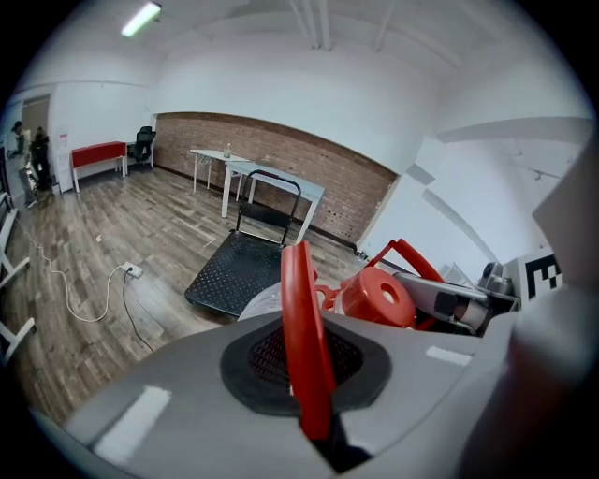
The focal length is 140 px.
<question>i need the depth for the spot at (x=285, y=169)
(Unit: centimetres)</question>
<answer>207.3</answer>
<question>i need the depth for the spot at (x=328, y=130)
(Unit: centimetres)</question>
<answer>159.5</answer>
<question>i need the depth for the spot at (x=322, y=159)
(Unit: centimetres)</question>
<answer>189.1</answer>
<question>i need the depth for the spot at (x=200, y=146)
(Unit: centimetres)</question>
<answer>213.6</answer>
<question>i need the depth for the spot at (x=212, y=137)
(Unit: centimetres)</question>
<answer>202.9</answer>
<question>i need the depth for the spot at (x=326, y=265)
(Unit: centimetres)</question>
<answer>173.8</answer>
